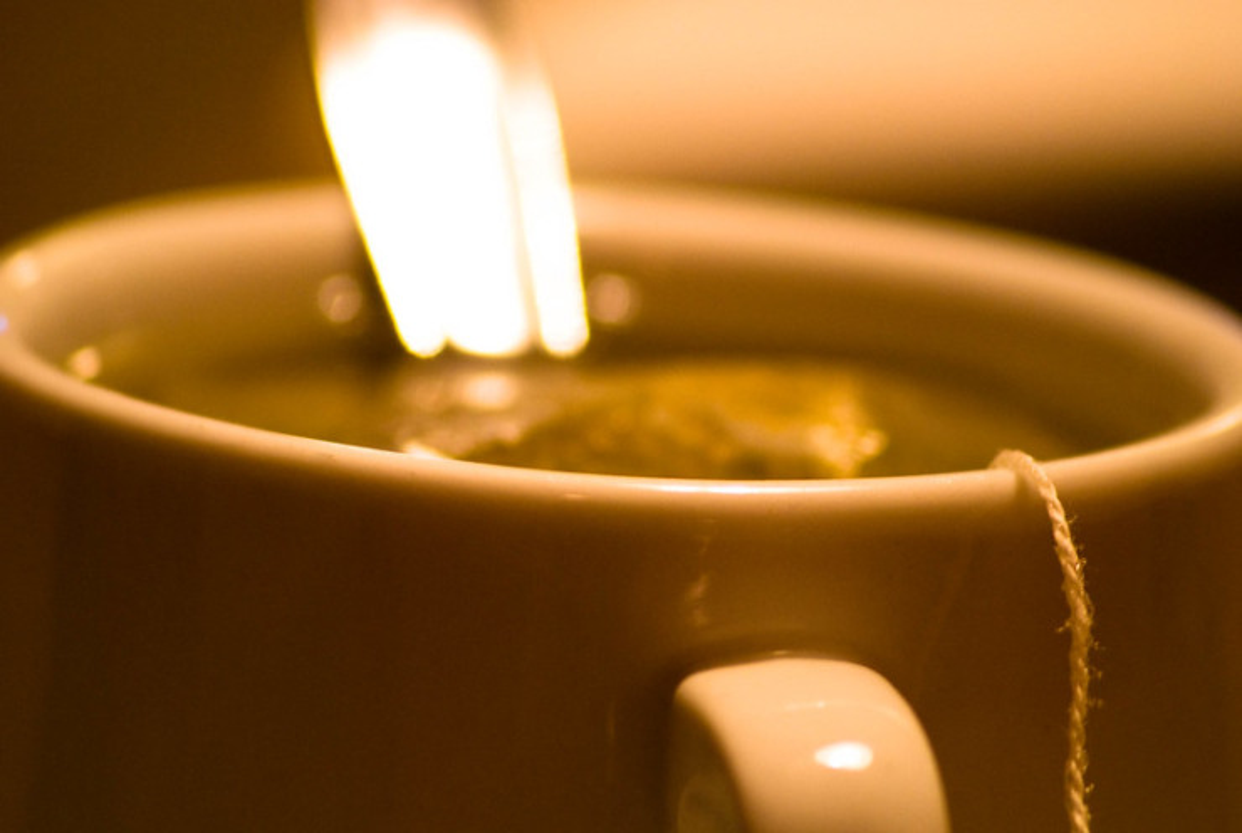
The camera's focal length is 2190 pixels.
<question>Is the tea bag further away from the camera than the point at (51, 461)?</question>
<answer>yes</answer>
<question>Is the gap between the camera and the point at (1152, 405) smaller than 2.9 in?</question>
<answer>no</answer>
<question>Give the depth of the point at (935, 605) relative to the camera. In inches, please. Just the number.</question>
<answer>5.4</answer>
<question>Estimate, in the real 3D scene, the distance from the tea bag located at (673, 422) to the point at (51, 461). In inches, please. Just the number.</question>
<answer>2.0</answer>
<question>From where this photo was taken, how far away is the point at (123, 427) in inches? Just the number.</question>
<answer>5.5</answer>
